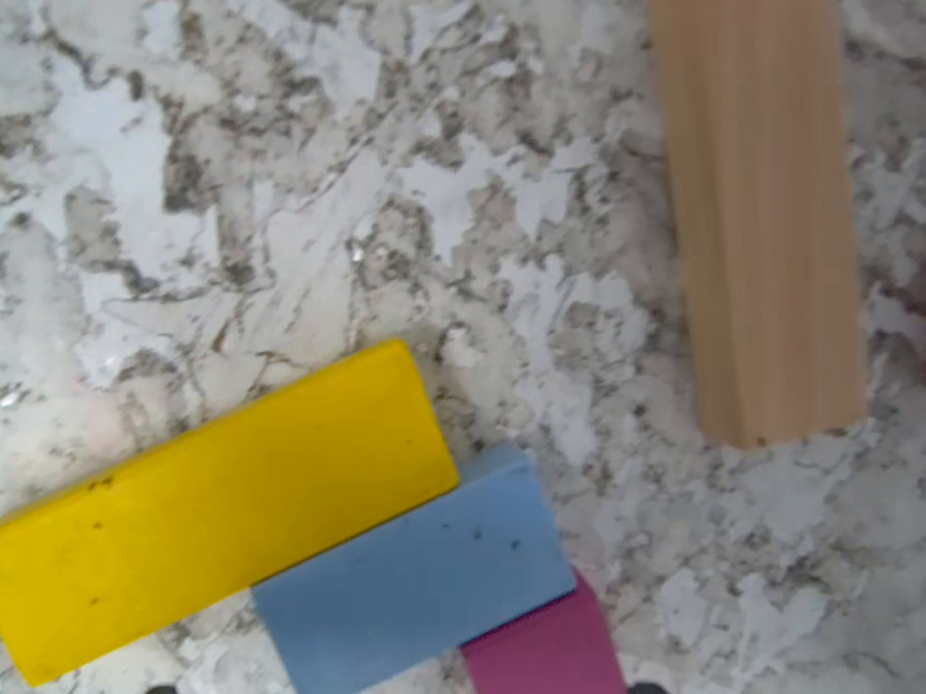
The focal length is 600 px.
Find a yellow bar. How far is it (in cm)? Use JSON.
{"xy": [162, 535], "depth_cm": 11.2}
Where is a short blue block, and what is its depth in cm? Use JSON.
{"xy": [439, 576], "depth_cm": 11.9}
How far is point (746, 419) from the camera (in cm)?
12.2
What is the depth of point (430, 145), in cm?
12.2
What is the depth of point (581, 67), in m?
0.12
